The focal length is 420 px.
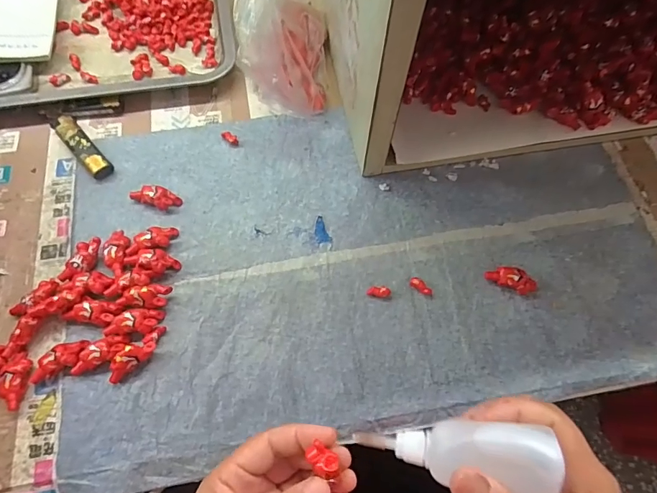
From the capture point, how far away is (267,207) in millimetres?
374

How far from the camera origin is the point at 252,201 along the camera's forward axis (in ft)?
1.235

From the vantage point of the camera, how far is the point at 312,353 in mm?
326

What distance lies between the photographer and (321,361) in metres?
0.323

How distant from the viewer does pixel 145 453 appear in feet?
0.962

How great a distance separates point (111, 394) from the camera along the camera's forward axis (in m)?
0.308

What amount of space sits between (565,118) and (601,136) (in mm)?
43

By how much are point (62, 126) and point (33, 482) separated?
29.6 centimetres

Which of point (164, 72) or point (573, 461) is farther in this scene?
point (164, 72)

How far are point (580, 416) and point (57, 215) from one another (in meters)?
1.134

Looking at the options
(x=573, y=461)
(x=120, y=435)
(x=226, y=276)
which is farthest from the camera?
(x=226, y=276)

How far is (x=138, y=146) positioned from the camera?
397 millimetres

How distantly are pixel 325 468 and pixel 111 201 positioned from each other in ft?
0.942

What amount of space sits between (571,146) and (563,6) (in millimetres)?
149

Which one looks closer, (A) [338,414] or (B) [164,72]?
(A) [338,414]

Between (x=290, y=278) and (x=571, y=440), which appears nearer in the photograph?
(x=571, y=440)

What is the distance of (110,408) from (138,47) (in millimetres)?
358

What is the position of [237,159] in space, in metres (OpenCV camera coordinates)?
(-0.086, -0.082, 0.394)

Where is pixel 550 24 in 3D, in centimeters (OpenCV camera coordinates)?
(22.1, -22.1, 41.7)

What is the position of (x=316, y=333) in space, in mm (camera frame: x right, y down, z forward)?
(-9, 69, 331)

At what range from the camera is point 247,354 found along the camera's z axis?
0.324 metres

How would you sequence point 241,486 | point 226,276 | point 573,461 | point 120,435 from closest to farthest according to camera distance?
1. point 573,461
2. point 241,486
3. point 120,435
4. point 226,276

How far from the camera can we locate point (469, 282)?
353 mm
